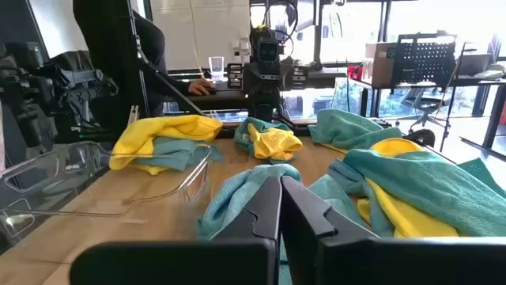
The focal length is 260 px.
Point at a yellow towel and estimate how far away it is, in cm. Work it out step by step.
Location: (277, 142)
Edges: (252, 140), (299, 149)
Size in the image = sqrt((299 - 252)**2 + (149 - 140)**2) = 48 px
Real size ~ 11.1 cm
Depth = focal length * real size / size in the image = 260 * 11.1 / 48 = 60.1 cm
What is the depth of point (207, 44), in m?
3.365
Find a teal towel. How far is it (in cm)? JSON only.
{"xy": [188, 154], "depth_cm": 56.4}
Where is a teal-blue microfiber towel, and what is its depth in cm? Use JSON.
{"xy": [343, 130], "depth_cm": 64.3}
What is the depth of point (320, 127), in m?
0.694
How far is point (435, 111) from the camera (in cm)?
346.0
